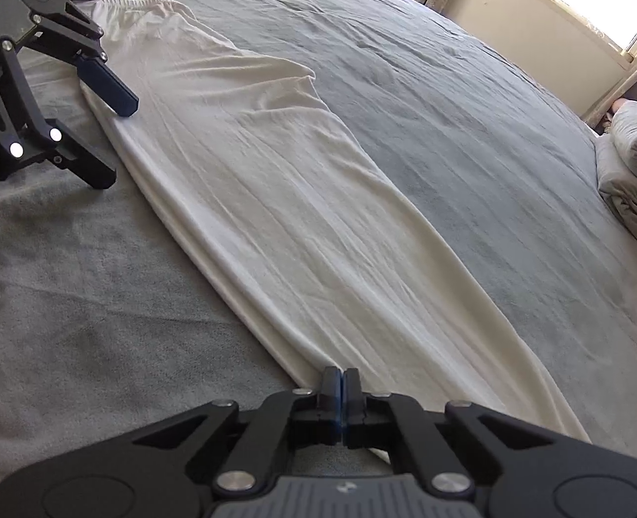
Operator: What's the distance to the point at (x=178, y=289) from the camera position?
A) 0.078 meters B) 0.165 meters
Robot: B
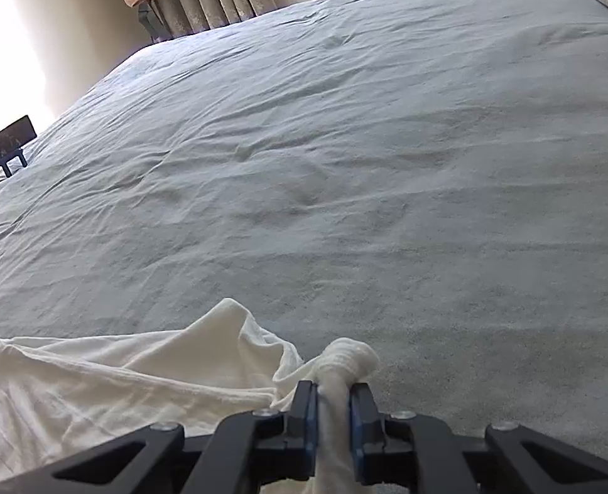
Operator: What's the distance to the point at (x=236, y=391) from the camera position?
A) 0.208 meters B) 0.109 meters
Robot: A
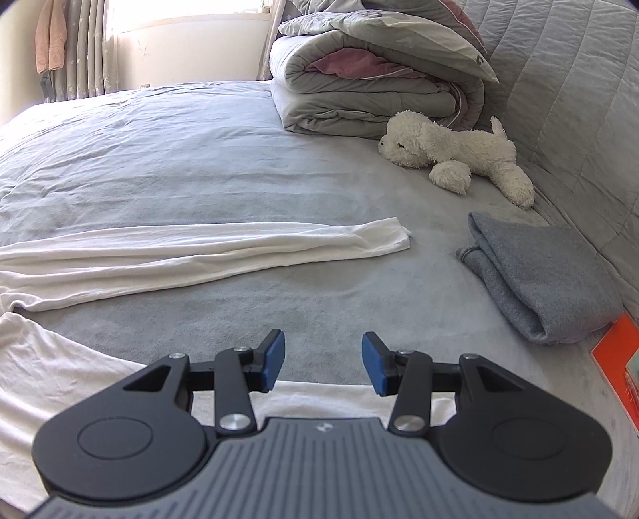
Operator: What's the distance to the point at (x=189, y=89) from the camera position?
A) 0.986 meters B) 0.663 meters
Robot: A
